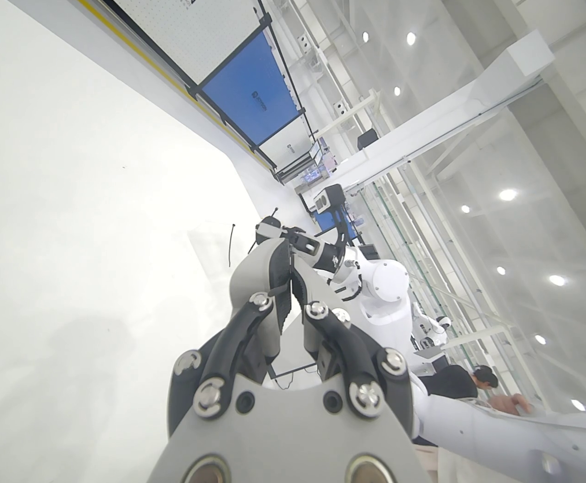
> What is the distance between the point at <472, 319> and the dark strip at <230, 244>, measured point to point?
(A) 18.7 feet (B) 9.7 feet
(A) 18.7 feet
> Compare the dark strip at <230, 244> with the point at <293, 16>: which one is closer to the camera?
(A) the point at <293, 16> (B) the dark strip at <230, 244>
(B) the dark strip at <230, 244>
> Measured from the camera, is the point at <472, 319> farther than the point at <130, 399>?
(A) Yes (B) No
(A) Yes
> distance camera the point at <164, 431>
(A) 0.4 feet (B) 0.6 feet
(B) 0.6 feet
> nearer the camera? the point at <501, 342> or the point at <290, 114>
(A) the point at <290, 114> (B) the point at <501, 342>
(A) the point at <290, 114>
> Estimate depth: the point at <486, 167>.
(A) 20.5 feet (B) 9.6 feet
(B) 9.6 feet
